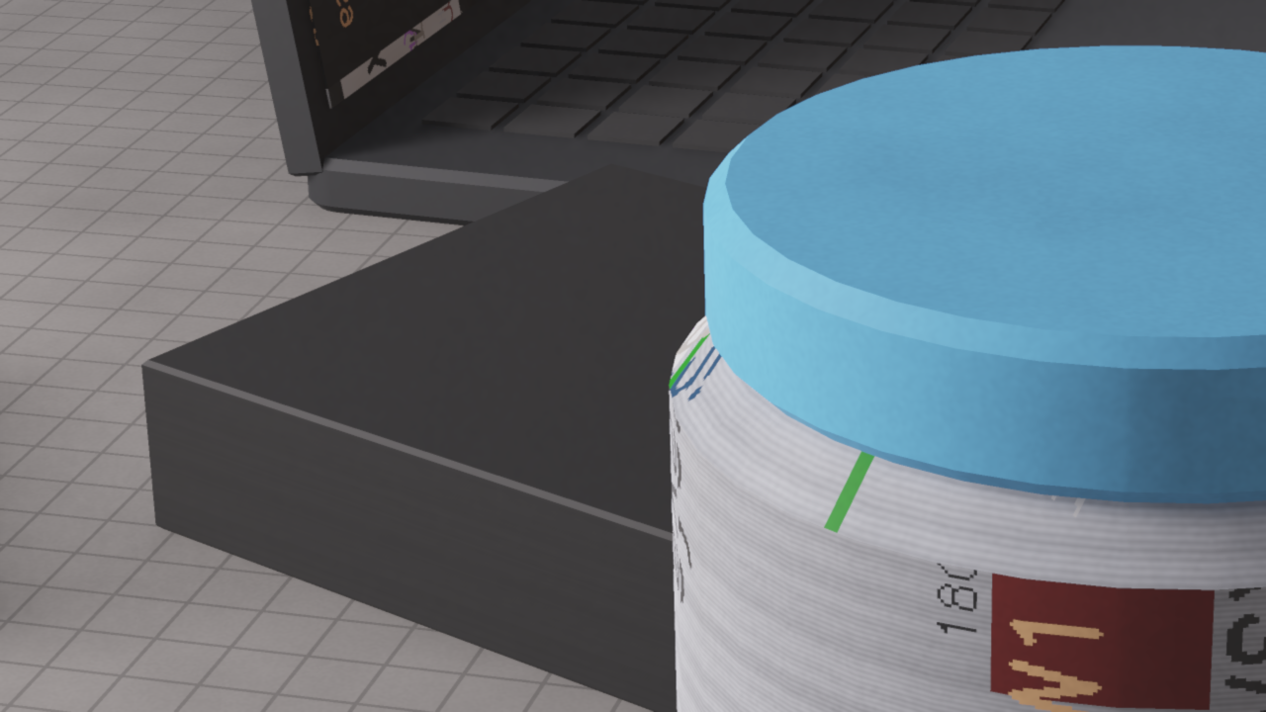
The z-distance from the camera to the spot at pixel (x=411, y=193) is 708 mm.
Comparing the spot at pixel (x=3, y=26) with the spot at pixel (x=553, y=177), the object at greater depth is the spot at pixel (x=3, y=26).
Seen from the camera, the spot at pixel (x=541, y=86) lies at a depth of 753 mm.
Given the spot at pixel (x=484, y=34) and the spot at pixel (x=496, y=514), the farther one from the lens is the spot at pixel (x=484, y=34).
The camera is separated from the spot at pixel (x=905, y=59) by 762 mm.
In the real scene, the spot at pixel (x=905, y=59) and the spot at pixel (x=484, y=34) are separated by 100 mm, point to point.
